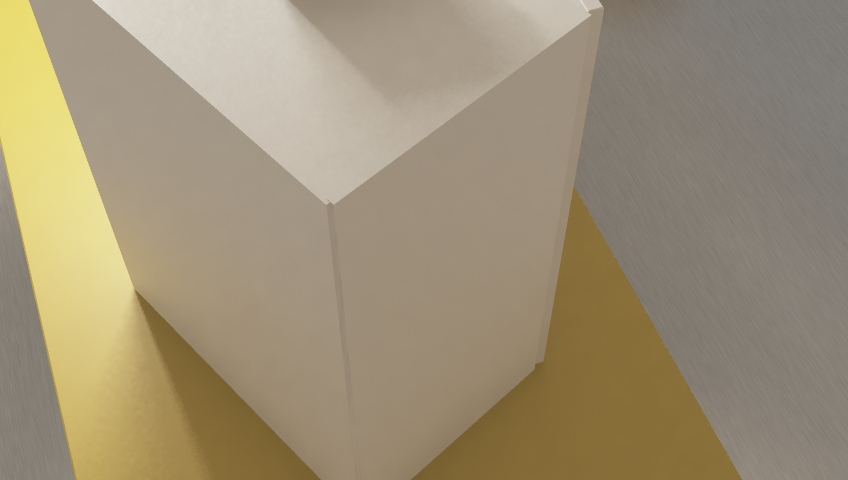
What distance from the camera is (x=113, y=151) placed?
1.121 metres

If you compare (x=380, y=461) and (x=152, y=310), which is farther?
(x=152, y=310)

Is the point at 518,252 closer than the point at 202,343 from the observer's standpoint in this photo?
Yes

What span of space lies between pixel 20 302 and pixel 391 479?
1.301 metres

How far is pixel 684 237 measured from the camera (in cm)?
237.6

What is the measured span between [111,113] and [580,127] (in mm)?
416

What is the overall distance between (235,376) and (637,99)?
1536 millimetres

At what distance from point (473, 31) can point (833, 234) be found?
169.5cm

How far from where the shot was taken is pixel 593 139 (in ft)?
8.283

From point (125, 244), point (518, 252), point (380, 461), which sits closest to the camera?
point (518, 252)

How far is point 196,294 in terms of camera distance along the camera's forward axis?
1.205 m

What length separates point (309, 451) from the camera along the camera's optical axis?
1238 millimetres

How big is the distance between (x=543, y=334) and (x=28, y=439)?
3.933ft

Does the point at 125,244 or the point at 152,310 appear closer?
the point at 125,244

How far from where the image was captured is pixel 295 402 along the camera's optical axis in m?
1.163

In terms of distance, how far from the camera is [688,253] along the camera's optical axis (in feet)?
7.722

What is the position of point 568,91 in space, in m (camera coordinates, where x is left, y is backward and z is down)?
(-0.117, -0.955, -0.120)

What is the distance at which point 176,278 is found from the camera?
1.229 metres

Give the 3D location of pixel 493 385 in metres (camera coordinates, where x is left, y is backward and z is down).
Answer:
(-0.076, -1.281, 0.158)

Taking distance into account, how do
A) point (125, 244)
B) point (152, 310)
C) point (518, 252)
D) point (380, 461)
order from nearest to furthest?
point (518, 252), point (380, 461), point (125, 244), point (152, 310)

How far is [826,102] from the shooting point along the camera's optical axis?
101.87 inches

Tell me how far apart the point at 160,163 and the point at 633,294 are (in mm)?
630

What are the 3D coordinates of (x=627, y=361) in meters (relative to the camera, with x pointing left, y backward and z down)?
(-0.235, -1.359, 0.140)
